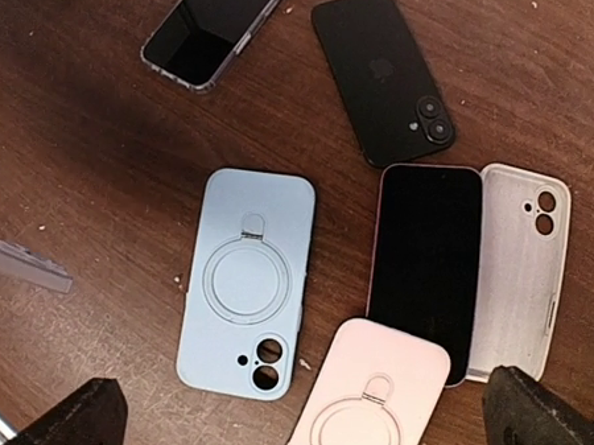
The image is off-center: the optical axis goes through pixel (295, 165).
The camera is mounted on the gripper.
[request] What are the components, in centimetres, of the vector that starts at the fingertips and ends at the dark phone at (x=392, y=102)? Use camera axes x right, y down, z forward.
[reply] (7.0, -10.0, 22.9)
